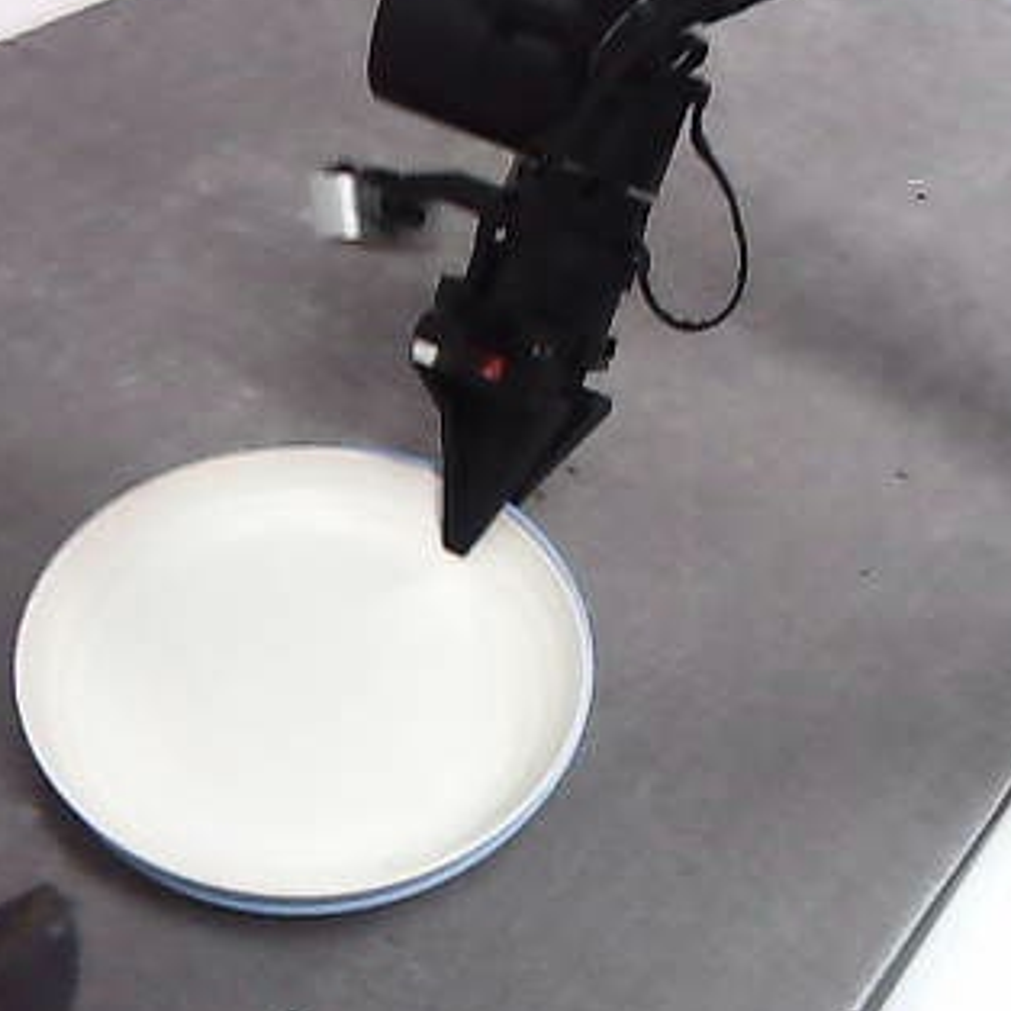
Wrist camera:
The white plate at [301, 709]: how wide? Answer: My estimate is 22.2 centimeters.
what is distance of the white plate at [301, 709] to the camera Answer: I'd say 58.0 centimeters.
